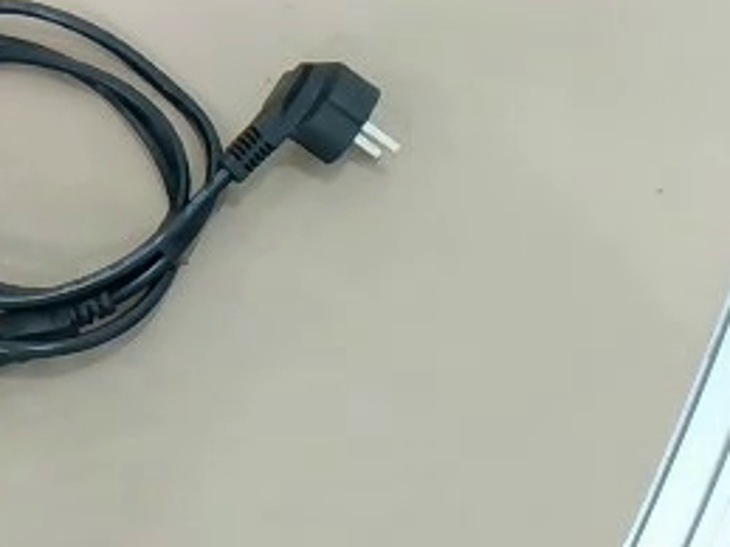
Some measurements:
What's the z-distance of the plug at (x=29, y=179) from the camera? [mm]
Approx. 401 mm.
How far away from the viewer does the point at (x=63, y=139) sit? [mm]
Approx. 408 mm.
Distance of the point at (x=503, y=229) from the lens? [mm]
Approx. 423 mm.
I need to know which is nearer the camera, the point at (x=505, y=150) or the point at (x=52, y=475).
The point at (x=52, y=475).
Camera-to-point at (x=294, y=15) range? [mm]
Approx. 440 mm.
